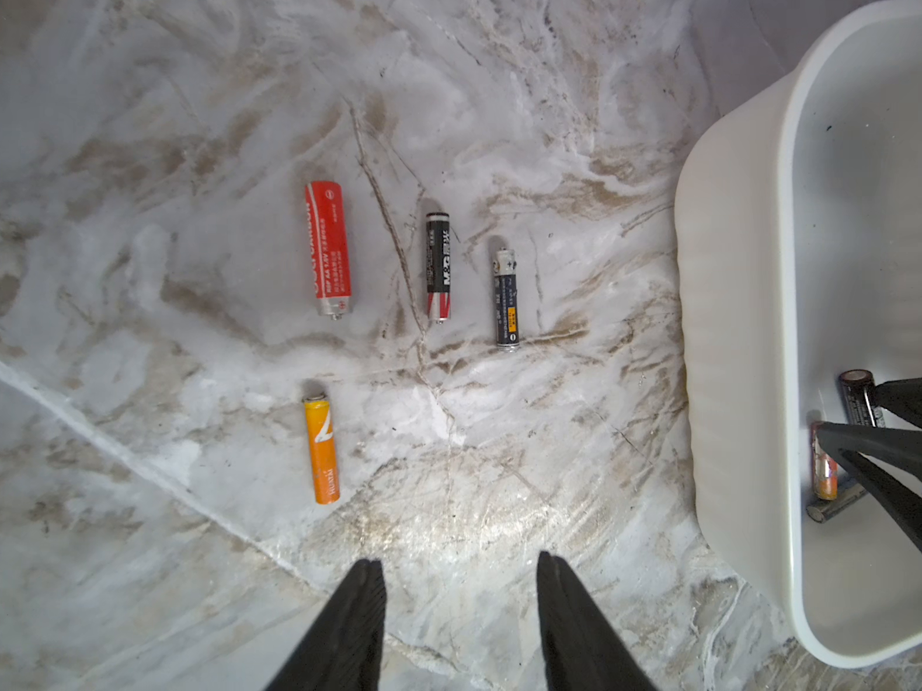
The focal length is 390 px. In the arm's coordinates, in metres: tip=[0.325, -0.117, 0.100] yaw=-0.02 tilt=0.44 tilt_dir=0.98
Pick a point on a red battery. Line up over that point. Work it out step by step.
Red battery: at (323, 193)
Where the gripper would land: (415, 451)
Error right in the image: about -0.035 m
Error up in the image: about 0.102 m
Image right, in the arm's axes = (cos(yaw), sin(yaw)) = (cos(-0.02), sin(-0.02)) = (1.000, -0.020)
Image up, in the arm's axes = (-sin(yaw), cos(yaw)) = (0.020, 1.000)
Move = error right * image right + error up * image up = -0.035 * (1.000, -0.020) + 0.102 * (0.020, 1.000) = (-0.033, 0.103) m
New position = tip + move = (0.325, -0.117) + (-0.033, 0.103) = (0.292, -0.014) m
Length of the move = sqrt((-0.033)^2 + 0.103^2) = 0.108 m
Lined up before moving (within 0.02 m)? 0.108 >= 0.02, so no
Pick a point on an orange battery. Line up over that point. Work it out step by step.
Orange battery: at (319, 422)
Where the gripper would land: (415, 451)
Error right in the image: about -0.040 m
Error up in the image: about 0.017 m
Image right, in the arm's axes = (cos(yaw), sin(yaw)) = (cos(-0.02), sin(-0.02)) = (1.000, -0.020)
Image up, in the arm's axes = (-sin(yaw), cos(yaw)) = (0.020, 1.000)
Move = error right * image right + error up * image up = -0.040 * (1.000, -0.020) + 0.017 * (0.020, 1.000) = (-0.040, 0.018) m
New position = tip + move = (0.325, -0.117) + (-0.040, 0.018) = (0.285, -0.099) m
Length of the move = sqrt((-0.040)^2 + 0.018^2) = 0.044 m
Lined up before moving (within 0.02 m)? 0.044 >= 0.02, so no
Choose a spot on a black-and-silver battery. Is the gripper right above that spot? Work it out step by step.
Black-and-silver battery: at (502, 259)
Where the gripper would land: (415, 451)
Error right in the image: about 0.038 m
Error up in the image: about 0.081 m
Image right, in the arm's axes = (cos(yaw), sin(yaw)) = (cos(-0.02), sin(-0.02)) = (1.000, -0.020)
Image up, in the arm's axes = (-sin(yaw), cos(yaw)) = (0.020, 1.000)
Move = error right * image right + error up * image up = 0.038 * (1.000, -0.020) + 0.081 * (0.020, 1.000) = (0.040, 0.080) m
New position = tip + move = (0.325, -0.117) + (0.040, 0.080) = (0.365, -0.037) m
Length of the move = sqrt(0.040^2 + 0.080^2) = 0.089 m
Lined up (within 0.02 m)? 0.089 >= 0.02, so no
